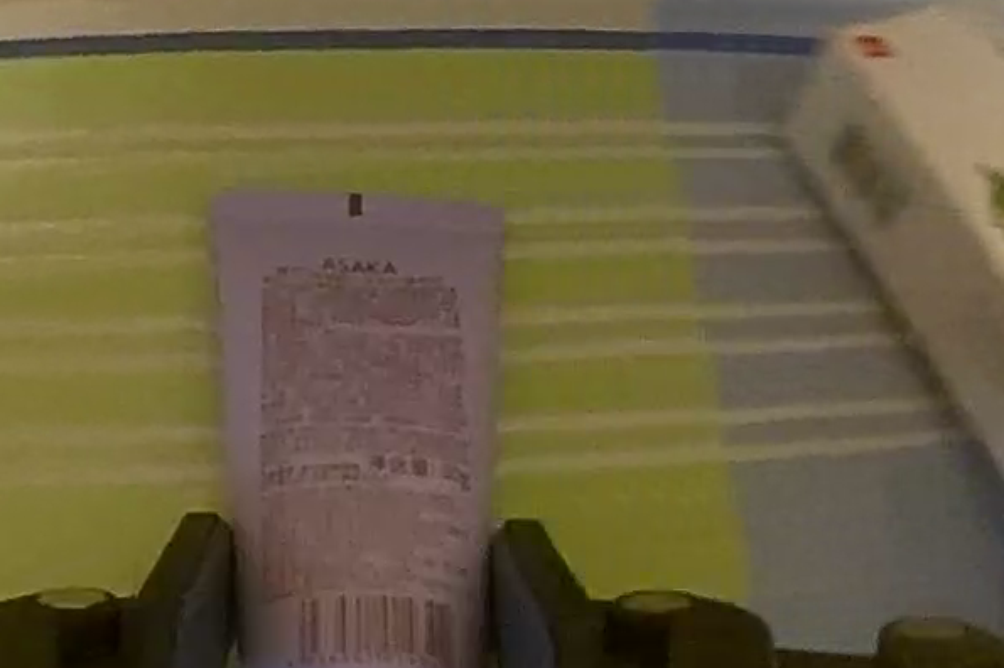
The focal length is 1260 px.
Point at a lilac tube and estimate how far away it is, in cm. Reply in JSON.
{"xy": [355, 306], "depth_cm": 16.5}
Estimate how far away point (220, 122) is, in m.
0.204
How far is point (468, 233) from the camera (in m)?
0.174
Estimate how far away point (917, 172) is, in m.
0.178
